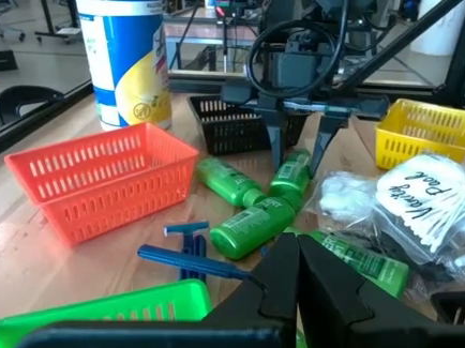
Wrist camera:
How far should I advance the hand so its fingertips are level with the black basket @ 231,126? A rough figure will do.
358mm
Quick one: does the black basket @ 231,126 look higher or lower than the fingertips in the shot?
higher
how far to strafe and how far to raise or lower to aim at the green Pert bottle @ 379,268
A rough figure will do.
right 77mm; down 86mm
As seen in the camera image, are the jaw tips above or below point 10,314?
above
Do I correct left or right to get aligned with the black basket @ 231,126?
left
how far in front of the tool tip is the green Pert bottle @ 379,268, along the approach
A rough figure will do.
133mm
